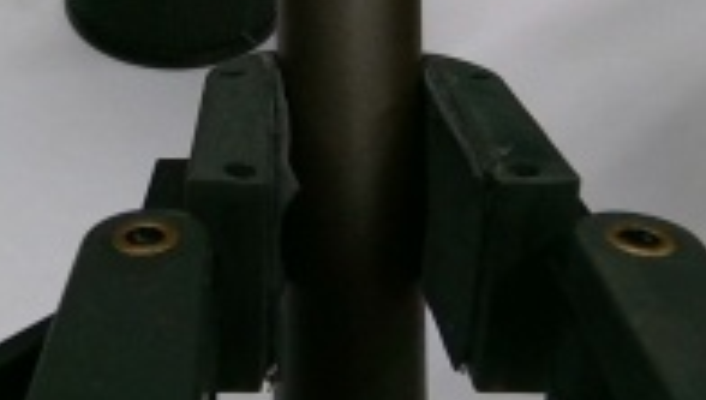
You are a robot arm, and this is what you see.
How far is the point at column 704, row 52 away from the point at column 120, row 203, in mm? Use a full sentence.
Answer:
Measured in 3D, the distance from the point at column 704, row 52 to the point at column 120, row 203 is 234 mm.
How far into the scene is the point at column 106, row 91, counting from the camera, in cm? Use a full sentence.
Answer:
The point at column 106, row 91 has a depth from the camera of 25.6 cm.
